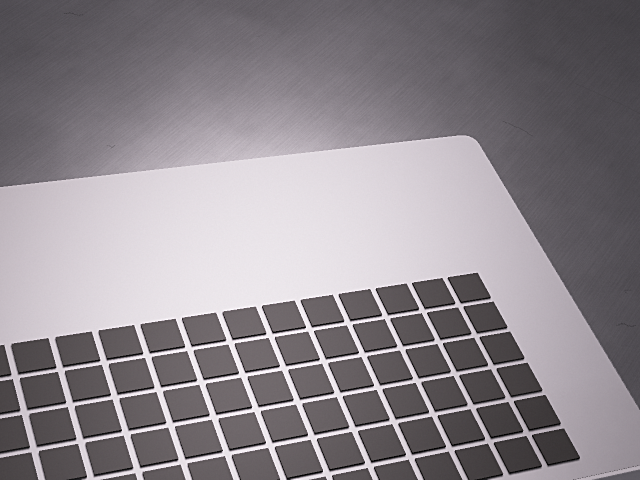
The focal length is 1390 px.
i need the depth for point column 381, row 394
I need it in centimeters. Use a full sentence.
Point column 381, row 394 sits 61.2 centimetres from the camera.

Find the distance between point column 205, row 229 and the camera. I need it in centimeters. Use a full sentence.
Point column 205, row 229 appears at a camera distance of 66.4 centimetres.

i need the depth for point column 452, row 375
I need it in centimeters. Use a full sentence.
Point column 452, row 375 appears at a camera distance of 62.7 centimetres.

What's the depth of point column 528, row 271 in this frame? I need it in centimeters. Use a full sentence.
Point column 528, row 271 is at a depth of 68.2 centimetres.

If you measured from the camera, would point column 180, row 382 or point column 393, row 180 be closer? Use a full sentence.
Comparing point column 180, row 382 with point column 393, row 180, the nearer to the camera is point column 180, row 382.

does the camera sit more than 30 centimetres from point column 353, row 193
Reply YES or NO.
YES

